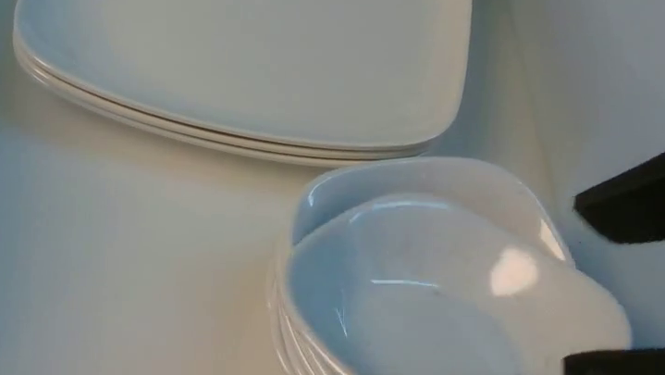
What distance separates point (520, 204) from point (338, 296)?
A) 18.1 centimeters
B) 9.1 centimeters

B

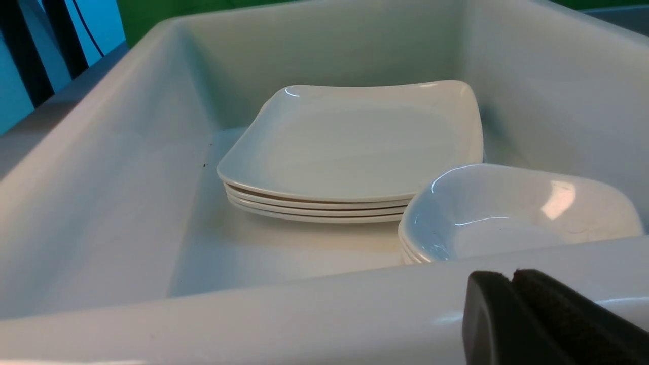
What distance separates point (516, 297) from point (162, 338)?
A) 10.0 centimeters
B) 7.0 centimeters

A

